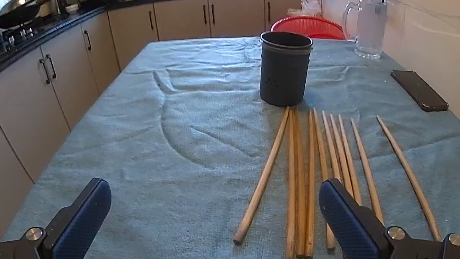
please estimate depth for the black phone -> roughly 15.1 inches
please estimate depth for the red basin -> roughly 41.2 inches
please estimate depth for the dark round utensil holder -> roughly 13.6 inches
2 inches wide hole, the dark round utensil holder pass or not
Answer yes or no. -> no
